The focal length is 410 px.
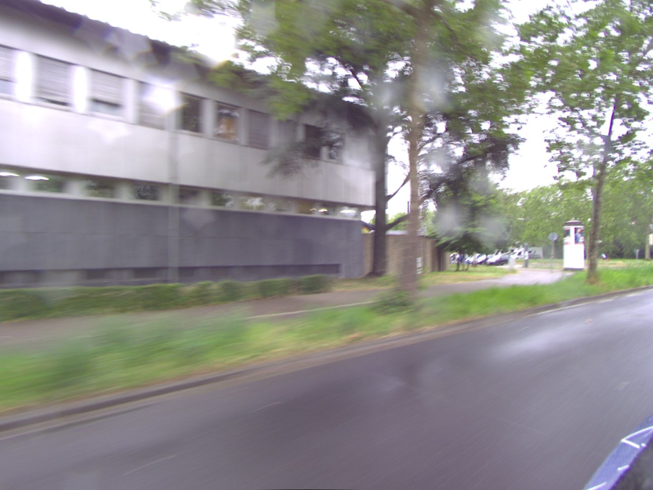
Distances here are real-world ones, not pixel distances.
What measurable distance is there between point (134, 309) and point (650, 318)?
11.9m

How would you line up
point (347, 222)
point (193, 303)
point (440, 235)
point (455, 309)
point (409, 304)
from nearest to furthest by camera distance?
point (409, 304), point (455, 309), point (193, 303), point (347, 222), point (440, 235)

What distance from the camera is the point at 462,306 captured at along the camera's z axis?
899cm

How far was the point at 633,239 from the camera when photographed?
8219 centimetres

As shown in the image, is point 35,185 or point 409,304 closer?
point 409,304

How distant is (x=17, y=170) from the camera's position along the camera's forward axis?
1217 cm

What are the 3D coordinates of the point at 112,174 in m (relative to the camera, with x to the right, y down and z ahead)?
(-7.30, -2.32, 13.45)

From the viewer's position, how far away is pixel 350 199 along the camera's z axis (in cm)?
2077

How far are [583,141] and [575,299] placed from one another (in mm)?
5969

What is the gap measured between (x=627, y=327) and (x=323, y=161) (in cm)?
1398

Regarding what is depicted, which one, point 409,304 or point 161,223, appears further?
point 161,223

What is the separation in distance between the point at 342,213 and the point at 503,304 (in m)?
12.0

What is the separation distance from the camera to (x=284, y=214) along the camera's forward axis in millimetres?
18703

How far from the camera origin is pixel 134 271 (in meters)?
14.9

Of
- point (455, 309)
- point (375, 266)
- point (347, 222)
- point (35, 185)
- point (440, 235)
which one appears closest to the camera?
point (455, 309)

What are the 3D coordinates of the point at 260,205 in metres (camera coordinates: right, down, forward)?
(-2.95, -1.72, 18.05)

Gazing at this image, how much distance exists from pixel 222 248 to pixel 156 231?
9.17ft

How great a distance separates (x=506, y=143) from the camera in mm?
17012

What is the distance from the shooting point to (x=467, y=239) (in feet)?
95.7

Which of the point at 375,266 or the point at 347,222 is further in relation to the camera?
the point at 347,222

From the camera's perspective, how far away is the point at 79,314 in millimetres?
8748

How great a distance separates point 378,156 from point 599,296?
335 inches

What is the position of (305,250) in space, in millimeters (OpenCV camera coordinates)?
(-1037, 244, 19436)
